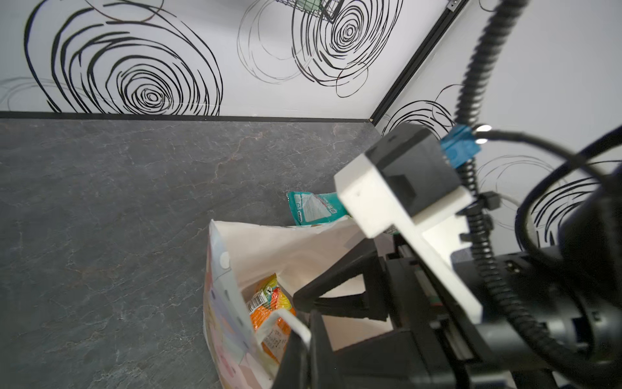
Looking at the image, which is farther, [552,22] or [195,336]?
[552,22]

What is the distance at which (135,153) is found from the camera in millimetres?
415

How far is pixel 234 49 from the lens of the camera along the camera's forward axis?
486 mm

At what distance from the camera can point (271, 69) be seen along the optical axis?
22.05 inches

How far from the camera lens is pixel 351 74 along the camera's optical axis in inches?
27.10

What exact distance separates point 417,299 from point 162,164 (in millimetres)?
476

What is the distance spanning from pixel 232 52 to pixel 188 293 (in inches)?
18.46

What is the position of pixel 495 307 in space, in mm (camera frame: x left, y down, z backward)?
(-96, 52, -112)

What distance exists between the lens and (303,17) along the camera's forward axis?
49.6cm

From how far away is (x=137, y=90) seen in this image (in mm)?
459

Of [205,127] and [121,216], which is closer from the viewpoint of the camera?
[121,216]

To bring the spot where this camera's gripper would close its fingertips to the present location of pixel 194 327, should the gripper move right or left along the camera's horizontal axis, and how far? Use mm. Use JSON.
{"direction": "left", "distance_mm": 165}

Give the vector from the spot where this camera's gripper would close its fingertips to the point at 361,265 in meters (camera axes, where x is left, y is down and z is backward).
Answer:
(-0.040, -0.004, -0.069)

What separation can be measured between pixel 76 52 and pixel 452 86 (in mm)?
911

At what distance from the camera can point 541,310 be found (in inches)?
4.28

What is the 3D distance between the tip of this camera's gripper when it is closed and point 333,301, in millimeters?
92

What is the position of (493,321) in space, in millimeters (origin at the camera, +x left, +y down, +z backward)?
(-93, 58, -110)

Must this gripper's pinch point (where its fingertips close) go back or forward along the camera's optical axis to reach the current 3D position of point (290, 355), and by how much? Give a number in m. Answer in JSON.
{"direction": "back", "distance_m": 0.026}

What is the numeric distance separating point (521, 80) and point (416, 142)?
736mm

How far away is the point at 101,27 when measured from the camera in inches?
14.54

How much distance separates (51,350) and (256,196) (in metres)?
0.332

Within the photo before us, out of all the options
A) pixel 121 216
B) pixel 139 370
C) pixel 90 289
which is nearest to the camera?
pixel 139 370

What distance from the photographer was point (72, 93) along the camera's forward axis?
16.25 inches

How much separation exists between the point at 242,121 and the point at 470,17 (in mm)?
702

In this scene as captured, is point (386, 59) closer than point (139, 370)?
No

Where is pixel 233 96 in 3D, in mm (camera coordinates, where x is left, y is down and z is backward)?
(199, -247, -567)

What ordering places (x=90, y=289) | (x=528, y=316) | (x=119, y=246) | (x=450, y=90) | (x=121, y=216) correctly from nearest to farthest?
(x=528, y=316)
(x=90, y=289)
(x=119, y=246)
(x=121, y=216)
(x=450, y=90)
